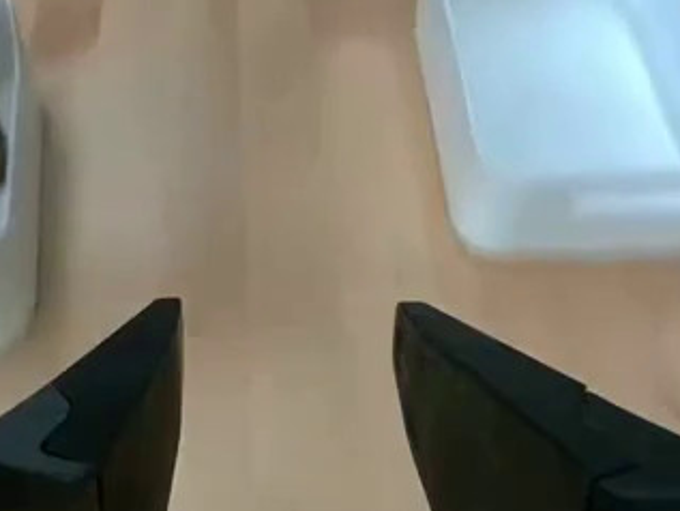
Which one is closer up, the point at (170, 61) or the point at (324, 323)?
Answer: point at (324, 323)
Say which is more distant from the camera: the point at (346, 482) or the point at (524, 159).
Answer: point at (524, 159)
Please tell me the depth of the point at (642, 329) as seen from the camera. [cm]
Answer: 35.3
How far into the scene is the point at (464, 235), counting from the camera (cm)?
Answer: 36.2
